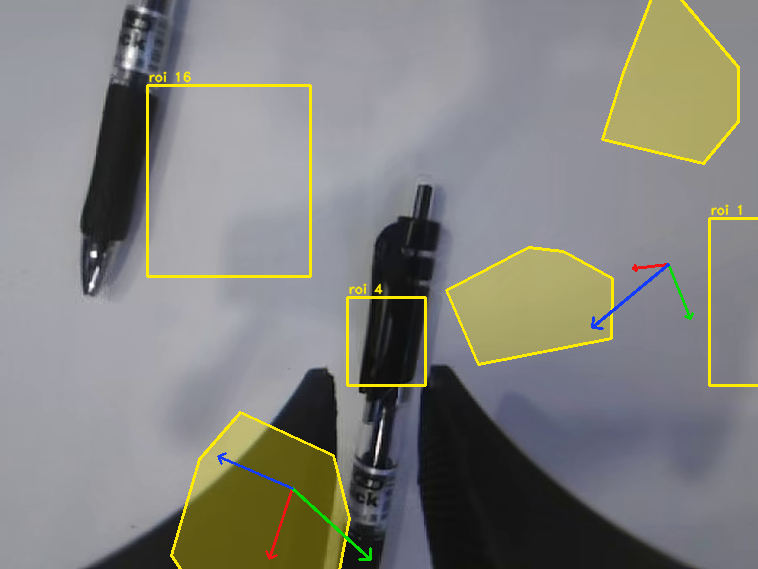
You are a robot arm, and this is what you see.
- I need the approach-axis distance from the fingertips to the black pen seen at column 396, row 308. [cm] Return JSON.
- {"answer_cm": 3.2}
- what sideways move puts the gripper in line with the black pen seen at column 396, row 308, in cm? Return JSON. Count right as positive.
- {"right_cm": 0.6}
